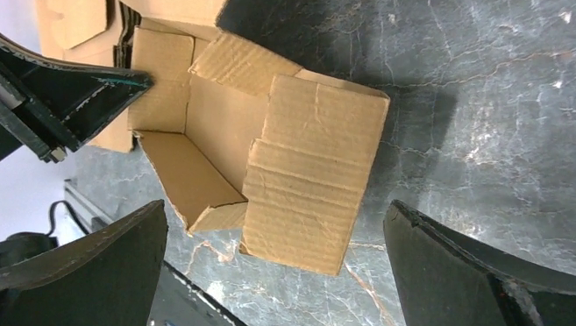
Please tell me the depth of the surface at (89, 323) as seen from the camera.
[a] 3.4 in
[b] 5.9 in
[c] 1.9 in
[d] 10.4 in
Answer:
a
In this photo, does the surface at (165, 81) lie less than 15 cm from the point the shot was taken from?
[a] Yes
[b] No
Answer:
b
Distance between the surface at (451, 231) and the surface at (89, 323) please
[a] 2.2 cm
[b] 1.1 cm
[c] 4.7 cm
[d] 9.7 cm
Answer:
d
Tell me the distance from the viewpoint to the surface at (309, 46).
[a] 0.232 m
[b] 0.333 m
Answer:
a
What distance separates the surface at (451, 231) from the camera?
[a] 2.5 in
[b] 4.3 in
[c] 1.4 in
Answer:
b
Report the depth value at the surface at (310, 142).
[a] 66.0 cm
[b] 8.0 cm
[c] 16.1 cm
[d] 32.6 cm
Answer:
c
